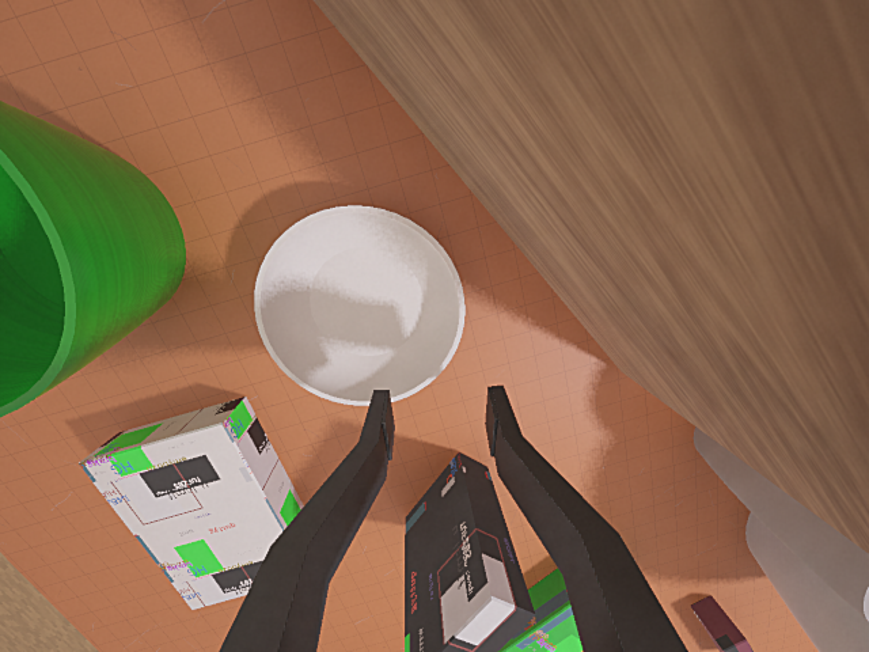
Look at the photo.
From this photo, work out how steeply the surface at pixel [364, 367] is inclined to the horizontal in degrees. About 30 deg
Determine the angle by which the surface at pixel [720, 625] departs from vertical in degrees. About 0 deg
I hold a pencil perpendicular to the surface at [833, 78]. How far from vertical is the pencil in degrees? About 90 deg
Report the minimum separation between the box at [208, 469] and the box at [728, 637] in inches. About 11.7 inches
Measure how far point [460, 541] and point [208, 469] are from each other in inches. About 5.1 inches
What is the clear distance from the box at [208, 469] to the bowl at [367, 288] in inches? About 1.6 inches
